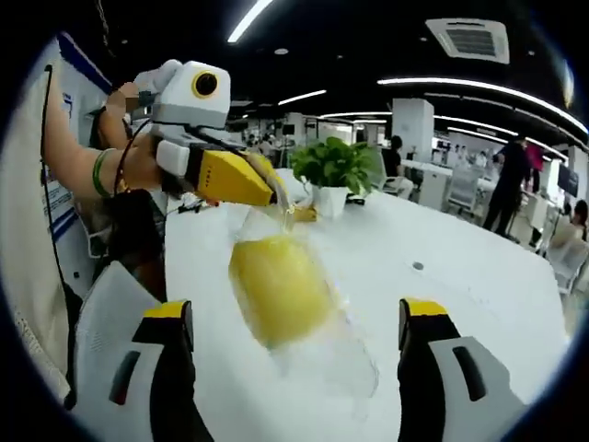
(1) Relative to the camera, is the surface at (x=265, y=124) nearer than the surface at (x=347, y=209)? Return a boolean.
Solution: False
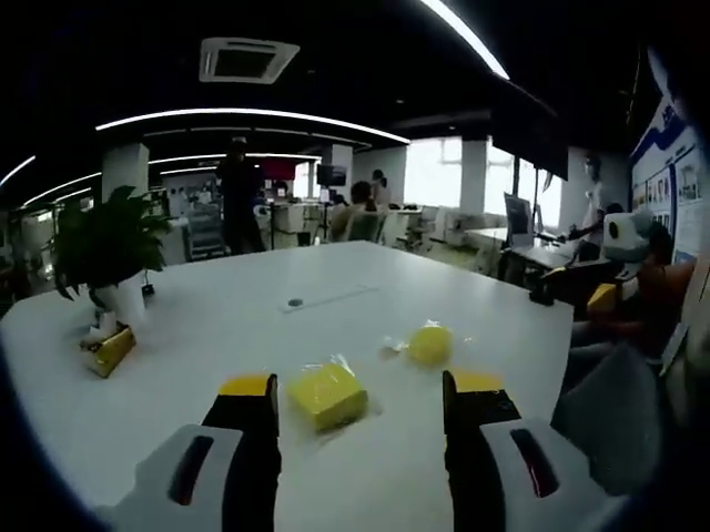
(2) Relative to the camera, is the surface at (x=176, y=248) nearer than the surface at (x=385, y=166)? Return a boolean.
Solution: True
